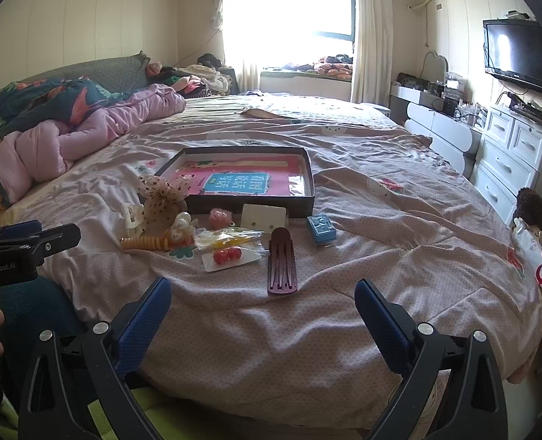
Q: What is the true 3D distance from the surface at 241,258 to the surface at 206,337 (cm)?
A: The distance is about 10.4 centimetres.
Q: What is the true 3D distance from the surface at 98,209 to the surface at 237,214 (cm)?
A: The distance is about 28.0 centimetres.
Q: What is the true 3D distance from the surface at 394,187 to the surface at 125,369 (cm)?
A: The distance is about 49.7 centimetres.
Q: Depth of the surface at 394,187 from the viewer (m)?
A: The camera is 0.424 metres from the surface at 394,187.
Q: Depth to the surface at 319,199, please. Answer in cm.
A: 40.6 centimetres.
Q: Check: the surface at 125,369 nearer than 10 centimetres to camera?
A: yep
